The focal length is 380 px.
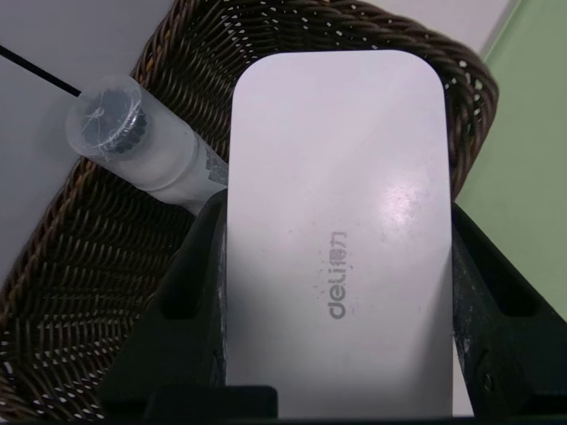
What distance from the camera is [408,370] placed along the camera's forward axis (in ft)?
0.335

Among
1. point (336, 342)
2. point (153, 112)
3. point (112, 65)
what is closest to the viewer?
point (336, 342)

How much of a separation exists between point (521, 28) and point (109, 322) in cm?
38.1

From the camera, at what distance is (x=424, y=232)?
10.6cm

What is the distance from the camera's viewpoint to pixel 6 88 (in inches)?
7.70

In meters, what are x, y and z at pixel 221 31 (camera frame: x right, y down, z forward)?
(-0.041, -0.122, 0.258)

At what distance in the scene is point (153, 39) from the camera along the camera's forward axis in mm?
241

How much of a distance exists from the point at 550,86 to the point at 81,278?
0.352 meters

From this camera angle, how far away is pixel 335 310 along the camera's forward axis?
0.106 meters

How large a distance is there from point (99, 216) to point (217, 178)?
98mm

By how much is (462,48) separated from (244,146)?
134 millimetres

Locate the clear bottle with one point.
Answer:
(169, 154)

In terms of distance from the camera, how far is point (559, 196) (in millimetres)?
240

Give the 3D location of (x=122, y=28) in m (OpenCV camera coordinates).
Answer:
(-0.094, -0.107, 0.226)

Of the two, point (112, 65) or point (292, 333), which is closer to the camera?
point (292, 333)

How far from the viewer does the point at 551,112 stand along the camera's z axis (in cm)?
25.1

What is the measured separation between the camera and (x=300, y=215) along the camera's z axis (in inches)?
4.37

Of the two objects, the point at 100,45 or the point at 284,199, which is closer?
the point at 284,199
